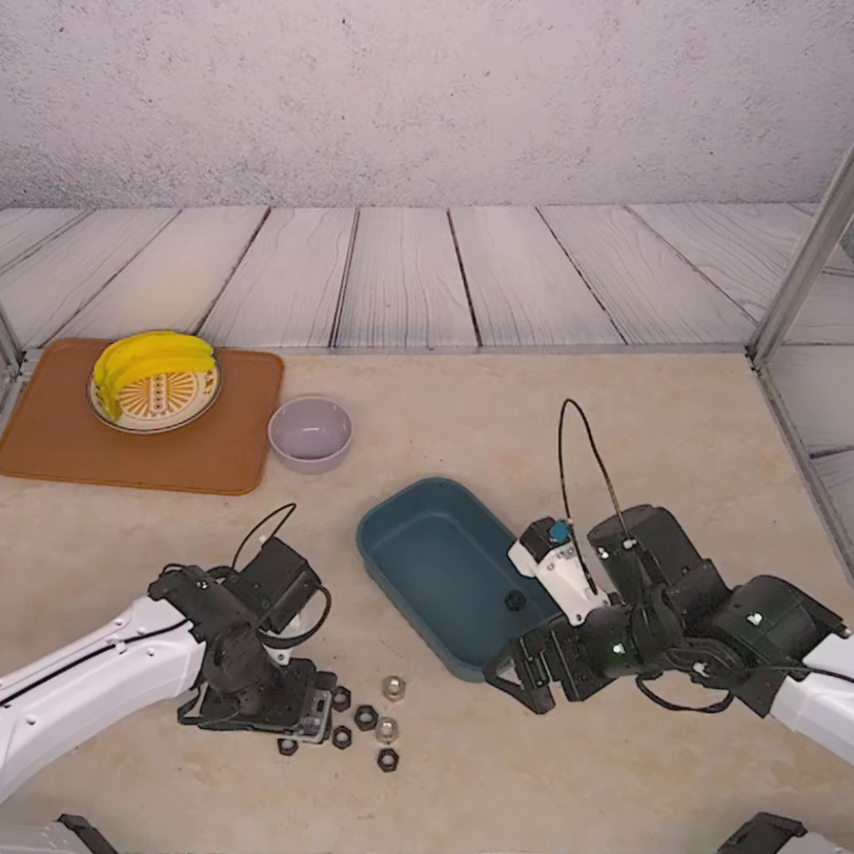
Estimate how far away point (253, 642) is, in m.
0.631
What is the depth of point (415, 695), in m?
0.887
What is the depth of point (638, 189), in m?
1.055
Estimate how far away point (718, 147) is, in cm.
101.0
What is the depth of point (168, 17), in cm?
89.3
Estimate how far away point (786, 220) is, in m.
1.097
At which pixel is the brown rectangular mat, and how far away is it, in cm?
(56, 436), 113.0 cm
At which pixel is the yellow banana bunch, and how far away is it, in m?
(140, 354), 1.158 m
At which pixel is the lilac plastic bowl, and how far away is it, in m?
(311, 433), 1.090 m
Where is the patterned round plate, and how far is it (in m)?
(173, 400), 1.160 m
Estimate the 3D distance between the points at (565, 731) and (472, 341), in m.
0.610
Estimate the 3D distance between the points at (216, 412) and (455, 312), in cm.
39.4
